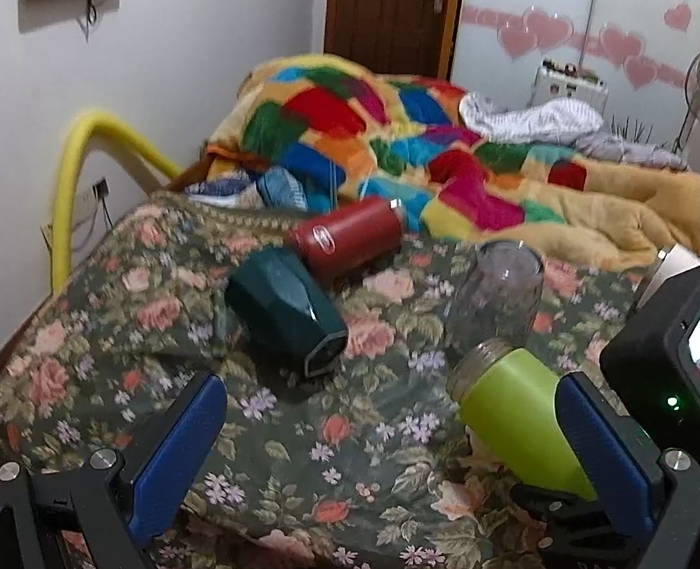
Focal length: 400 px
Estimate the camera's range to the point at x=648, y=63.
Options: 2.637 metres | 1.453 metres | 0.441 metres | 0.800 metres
1.453 metres
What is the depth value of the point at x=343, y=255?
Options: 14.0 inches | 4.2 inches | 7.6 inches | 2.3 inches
14.0 inches
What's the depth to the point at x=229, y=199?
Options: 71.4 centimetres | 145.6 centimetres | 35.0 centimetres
71.4 centimetres
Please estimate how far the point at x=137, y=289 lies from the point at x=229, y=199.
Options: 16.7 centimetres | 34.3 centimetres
34.3 centimetres
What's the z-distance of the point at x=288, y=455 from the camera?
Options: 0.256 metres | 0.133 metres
0.256 metres
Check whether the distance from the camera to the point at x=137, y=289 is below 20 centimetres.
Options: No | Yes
No
